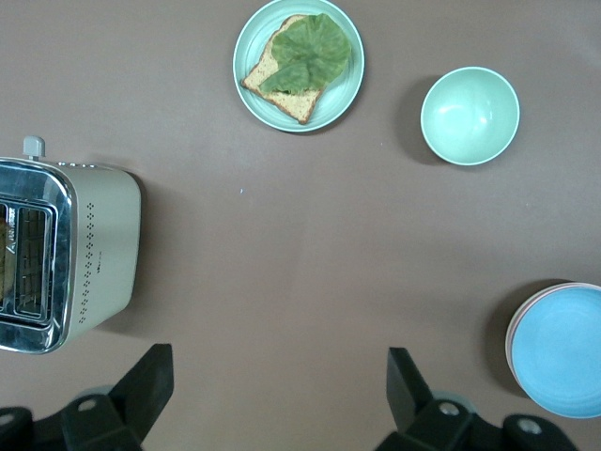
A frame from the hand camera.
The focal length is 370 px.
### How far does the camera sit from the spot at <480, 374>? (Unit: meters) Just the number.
0.601

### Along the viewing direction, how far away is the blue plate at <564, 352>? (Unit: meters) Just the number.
0.570

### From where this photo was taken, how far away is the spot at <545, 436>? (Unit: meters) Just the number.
0.091

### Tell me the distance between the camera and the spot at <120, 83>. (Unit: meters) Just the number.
0.591

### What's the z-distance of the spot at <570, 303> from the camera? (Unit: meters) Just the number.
0.559

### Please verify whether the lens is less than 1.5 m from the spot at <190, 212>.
yes

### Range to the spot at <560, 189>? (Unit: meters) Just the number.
0.556

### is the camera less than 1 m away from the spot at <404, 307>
yes

